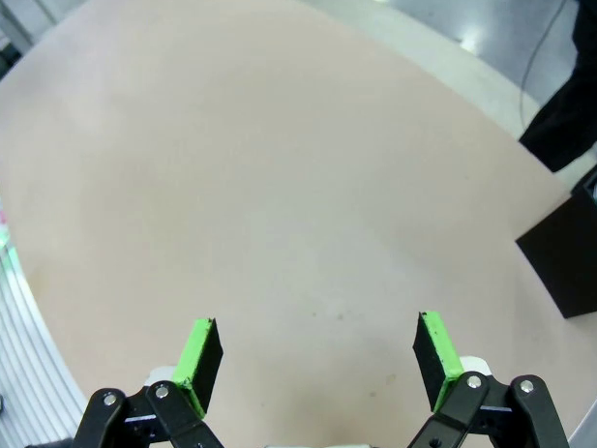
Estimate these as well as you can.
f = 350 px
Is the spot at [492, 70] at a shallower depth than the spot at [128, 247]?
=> No
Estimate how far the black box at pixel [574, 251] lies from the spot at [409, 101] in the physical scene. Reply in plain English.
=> The distance from the spot at [409, 101] to the black box at pixel [574, 251] is 264 mm.
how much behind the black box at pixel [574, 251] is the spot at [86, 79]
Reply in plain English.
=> How much farther the spot at [86, 79] is than the black box at pixel [574, 251] from the camera: 271 mm.
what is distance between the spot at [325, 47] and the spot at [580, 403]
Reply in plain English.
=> As the crow flies, the spot at [325, 47] to the spot at [580, 403] is 558 mm.
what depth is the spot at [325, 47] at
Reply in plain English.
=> The distance between the lens and the spot at [325, 47] is 454 mm.
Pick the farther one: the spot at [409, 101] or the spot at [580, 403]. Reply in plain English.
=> Measured from the camera, the farther of the spot at [409, 101] and the spot at [580, 403] is the spot at [409, 101].
